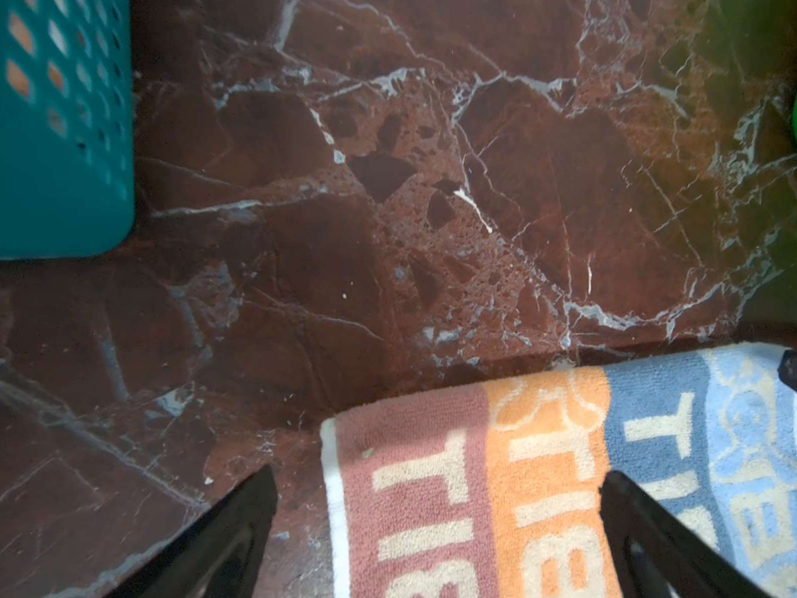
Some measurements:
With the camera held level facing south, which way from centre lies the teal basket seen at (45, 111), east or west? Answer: East
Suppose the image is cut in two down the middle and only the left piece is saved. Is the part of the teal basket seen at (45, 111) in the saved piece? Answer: Yes
